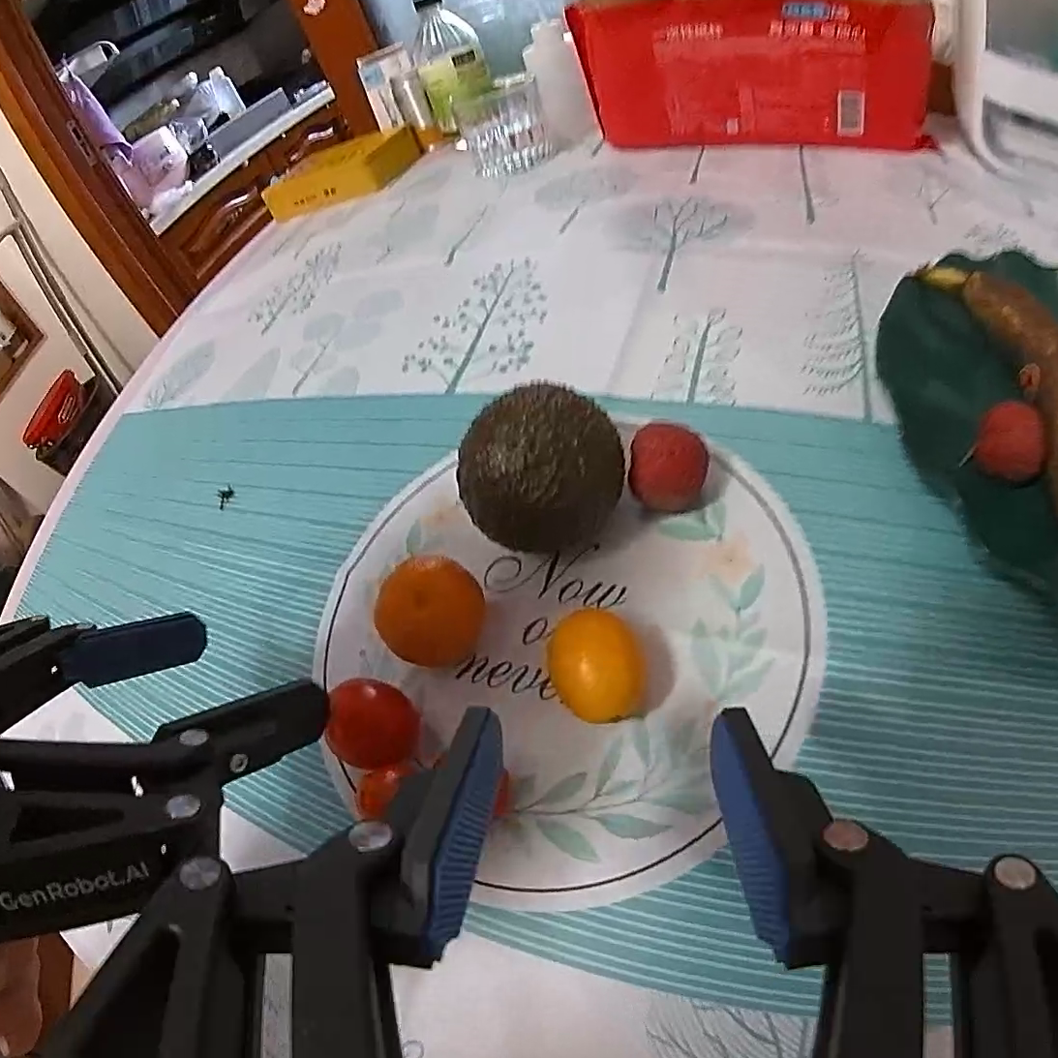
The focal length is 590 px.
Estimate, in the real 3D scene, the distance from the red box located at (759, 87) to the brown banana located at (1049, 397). 13.8 in.
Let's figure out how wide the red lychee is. 1.1 in.
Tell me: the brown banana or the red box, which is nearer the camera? The brown banana.
